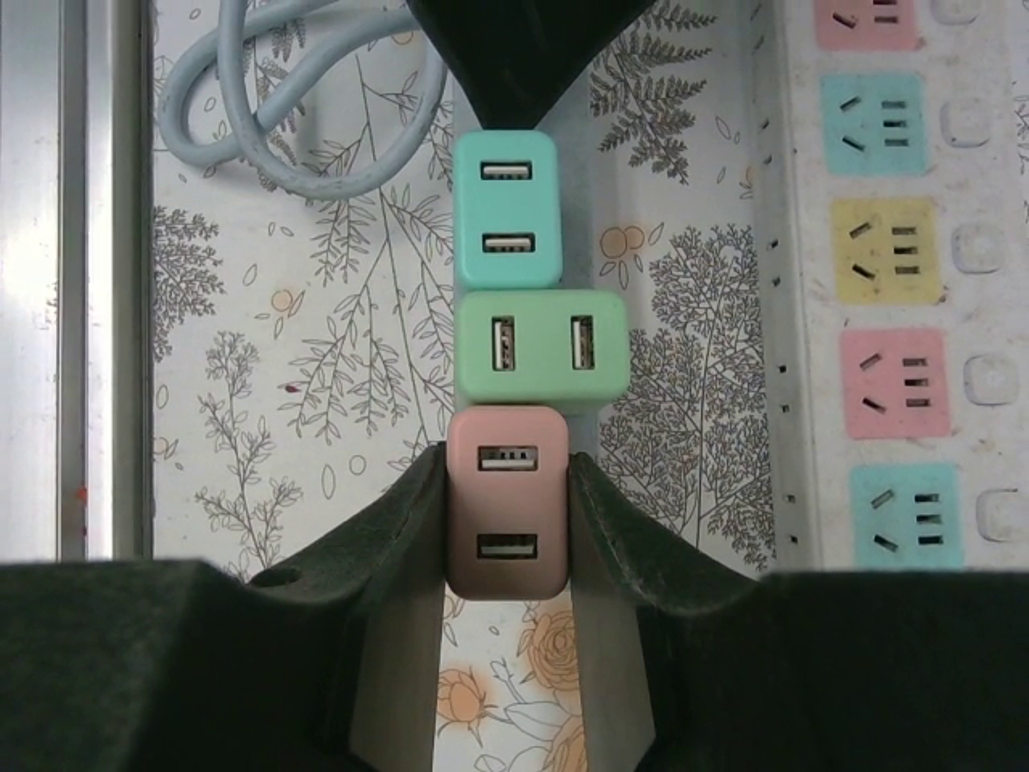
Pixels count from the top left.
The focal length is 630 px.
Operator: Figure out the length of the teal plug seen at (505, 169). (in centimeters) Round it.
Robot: around 4 cm
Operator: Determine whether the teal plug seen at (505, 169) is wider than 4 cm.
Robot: nope
